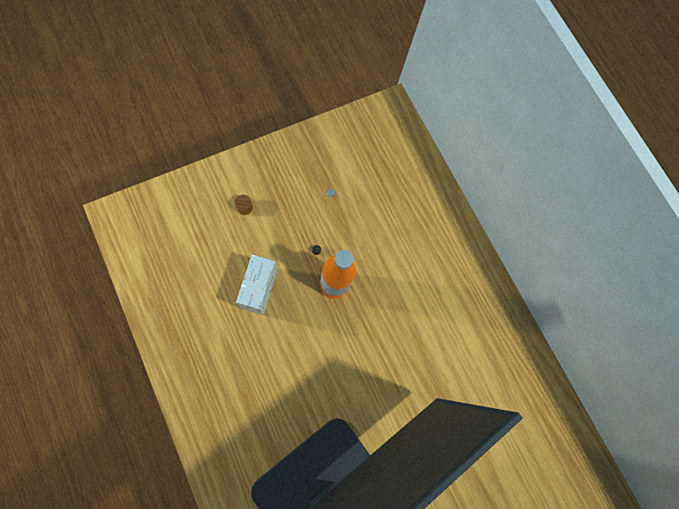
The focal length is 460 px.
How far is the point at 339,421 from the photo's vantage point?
0.900 metres

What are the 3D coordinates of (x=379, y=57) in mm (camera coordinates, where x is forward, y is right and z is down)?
(1935, 168, -823)

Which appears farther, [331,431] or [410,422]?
[331,431]

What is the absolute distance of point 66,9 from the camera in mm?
1865

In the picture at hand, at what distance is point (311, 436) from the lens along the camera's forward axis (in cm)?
89.0

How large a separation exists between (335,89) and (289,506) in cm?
152.8

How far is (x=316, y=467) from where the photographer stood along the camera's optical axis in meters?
0.876

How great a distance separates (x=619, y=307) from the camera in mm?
739

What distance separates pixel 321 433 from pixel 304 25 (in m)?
1.675

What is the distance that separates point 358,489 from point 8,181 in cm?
168.1

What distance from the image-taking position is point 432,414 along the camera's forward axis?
77.5 cm

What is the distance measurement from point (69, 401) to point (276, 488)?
39.38 inches

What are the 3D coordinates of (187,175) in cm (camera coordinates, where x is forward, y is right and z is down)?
(100.9, -33.1, -17.3)

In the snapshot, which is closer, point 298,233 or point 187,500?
point 298,233

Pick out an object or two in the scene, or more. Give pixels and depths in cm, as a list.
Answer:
- box (257,285): 86.8 cm
- cylinder (244,204): 97.0 cm
- bottle (338,275): 80.3 cm

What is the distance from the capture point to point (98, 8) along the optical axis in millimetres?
1878

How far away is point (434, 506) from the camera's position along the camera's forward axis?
0.886 metres

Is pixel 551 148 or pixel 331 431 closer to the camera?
pixel 551 148
